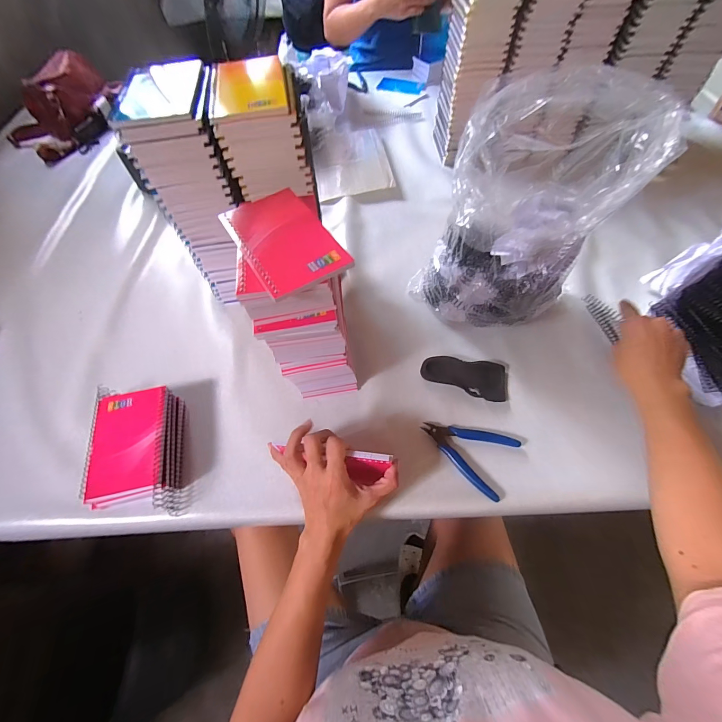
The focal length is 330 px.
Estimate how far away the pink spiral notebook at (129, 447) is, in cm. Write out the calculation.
Edges: (127, 393), (120, 501)
Physical span ≈ 13.7 cm
Span in the image = √((127 - 120)² + (501 - 393)²) = 108 px
Depth = focal length × physical span / span in the image = 330 × 13.7 / 108 = 41.9 cm
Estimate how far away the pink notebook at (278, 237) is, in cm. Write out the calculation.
Edges: (258, 200), (315, 284)
Physical span ≈ 9.7 cm
Span in the image = √((315 - 258)² + (284 - 200)²) = 102 px
Depth = focal length × physical span / span in the image = 330 × 9.7 / 102 = 31.4 cm
